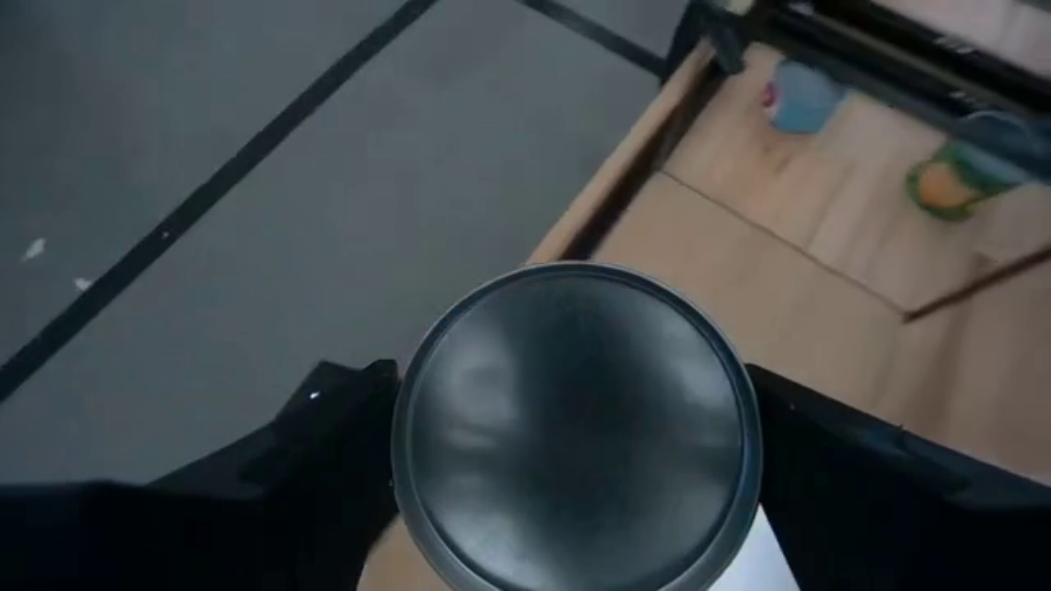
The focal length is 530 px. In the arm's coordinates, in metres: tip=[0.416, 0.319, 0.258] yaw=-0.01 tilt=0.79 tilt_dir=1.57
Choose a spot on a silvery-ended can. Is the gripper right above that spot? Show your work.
Silvery-ended can: pixel (575, 430)
Where the gripper would land: (578, 394)
Gap right in the picture: about -0.002 m
Gap up in the picture: about -0.010 m
Picture right, in the arm's axes = (cos(yaw), sin(yaw)) = (cos(-0.01), sin(-0.01)) = (1.000, -0.010)
Picture up, in the arm's axes = (-sin(yaw), cos(yaw)) = (0.010, 1.000)
Move = gap right * picture right + gap up * picture up = -0.002 * (1.000, -0.010) + (-0.010) * (0.010, 1.000) = (-0.002, -0.010) m
Target = tip + move = (0.416, 0.319) + (-0.002, -0.010) = (0.414, 0.309) m
Distance to move = sqrt((-0.002)^2 + (-0.010)^2) = 0.010 m
Lined up (within 0.02 m)? 0.010 < 0.02, so yes
